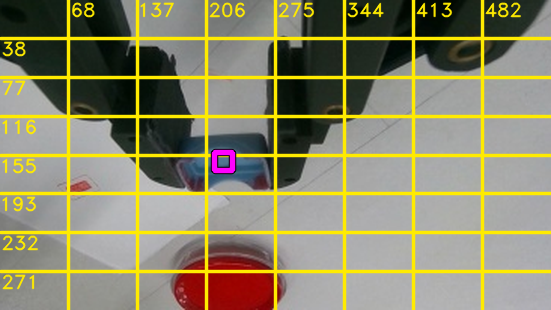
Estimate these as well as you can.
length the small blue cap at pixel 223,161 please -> ~2.3 cm
